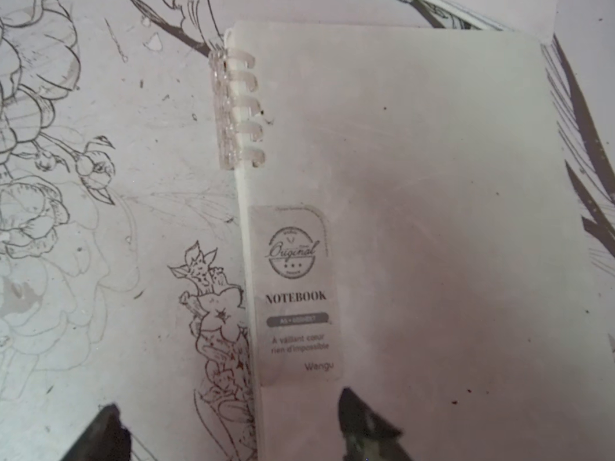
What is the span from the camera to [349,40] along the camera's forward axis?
0.561 ft

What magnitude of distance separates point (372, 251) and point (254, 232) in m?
0.049

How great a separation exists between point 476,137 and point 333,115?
67mm

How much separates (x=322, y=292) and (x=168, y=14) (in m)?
0.124

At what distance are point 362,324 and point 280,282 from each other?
0.036 metres

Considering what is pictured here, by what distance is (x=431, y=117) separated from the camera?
0.591 feet

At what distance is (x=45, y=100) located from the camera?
0.130 m

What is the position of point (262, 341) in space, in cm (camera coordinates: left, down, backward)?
(1.8, 3.7, -14.4)

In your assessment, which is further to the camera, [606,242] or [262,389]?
[606,242]

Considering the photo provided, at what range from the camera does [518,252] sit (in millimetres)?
190

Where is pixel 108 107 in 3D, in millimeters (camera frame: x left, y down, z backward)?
(77, -45, -138)

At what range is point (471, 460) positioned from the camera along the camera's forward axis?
0.171 meters

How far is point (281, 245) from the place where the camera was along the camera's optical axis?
15.1 cm

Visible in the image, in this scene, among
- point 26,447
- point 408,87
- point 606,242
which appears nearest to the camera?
point 26,447

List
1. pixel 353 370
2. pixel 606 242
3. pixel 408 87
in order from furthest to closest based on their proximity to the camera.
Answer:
pixel 606 242
pixel 408 87
pixel 353 370

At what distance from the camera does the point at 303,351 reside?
0.491 feet

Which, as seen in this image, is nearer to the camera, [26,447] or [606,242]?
[26,447]

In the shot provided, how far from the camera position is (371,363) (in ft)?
0.523

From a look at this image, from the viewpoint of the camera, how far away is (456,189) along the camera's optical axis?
18.2cm

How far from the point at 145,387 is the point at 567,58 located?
0.803ft

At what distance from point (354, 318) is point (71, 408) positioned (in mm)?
106

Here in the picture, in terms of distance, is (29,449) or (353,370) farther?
(353,370)

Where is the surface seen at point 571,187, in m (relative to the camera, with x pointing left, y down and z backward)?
(-0.118, -0.019, -0.205)
